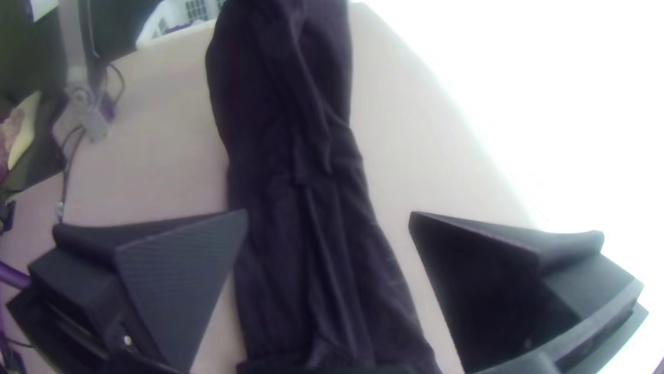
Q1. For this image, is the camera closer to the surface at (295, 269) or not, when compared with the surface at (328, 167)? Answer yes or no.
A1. Yes.

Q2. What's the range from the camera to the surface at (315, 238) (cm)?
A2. 28.1

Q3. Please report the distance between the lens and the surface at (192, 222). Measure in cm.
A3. 6.8

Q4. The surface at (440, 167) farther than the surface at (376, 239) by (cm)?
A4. 5.7

